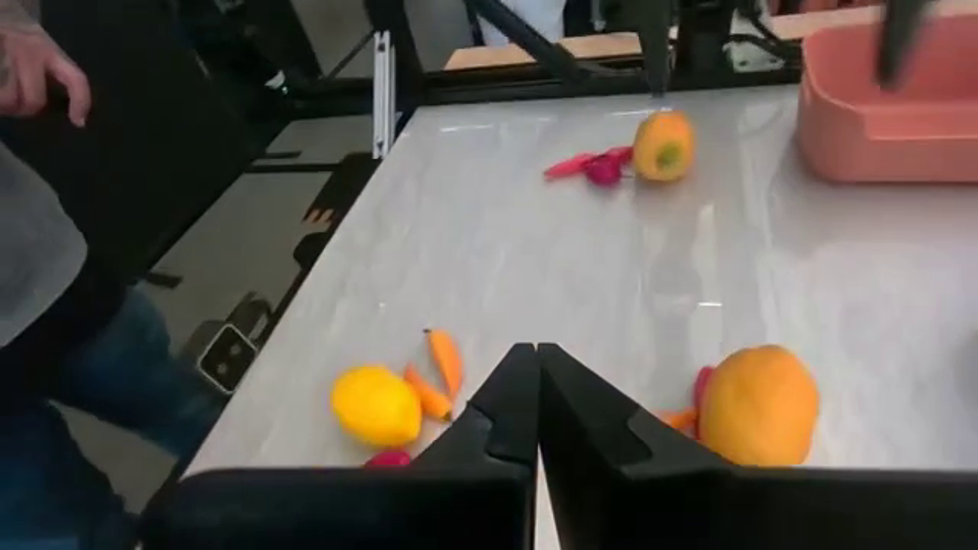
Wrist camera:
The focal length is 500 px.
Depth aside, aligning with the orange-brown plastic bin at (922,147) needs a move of 12 inches to the right and 1 inch up.
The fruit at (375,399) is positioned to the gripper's left.
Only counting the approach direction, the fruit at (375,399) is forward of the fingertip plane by 7 inches.
